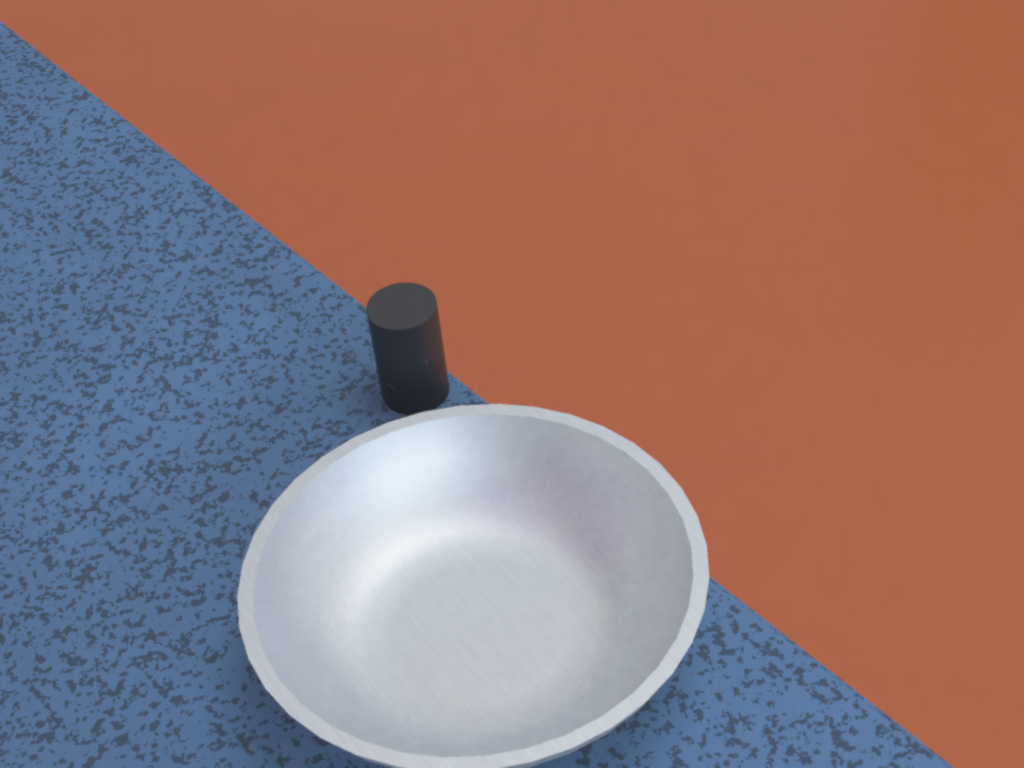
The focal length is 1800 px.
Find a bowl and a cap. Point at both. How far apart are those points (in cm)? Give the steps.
Bowl: pixel (473, 588), depth: about 36.9 cm
Cap: pixel (408, 347), depth: about 39.7 cm
Offset across the image: about 5.2 cm
Depth offset = 39.7 - 36.9 = 2.8 cm
Straight-line distance = sqrt(offset across the image^2 + depth offset^2) = sqrt(5.2^2 + 2.8^2) = 5.9 cm
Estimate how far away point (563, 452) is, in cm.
37.6
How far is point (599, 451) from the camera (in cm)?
37.2
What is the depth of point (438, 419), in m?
0.378
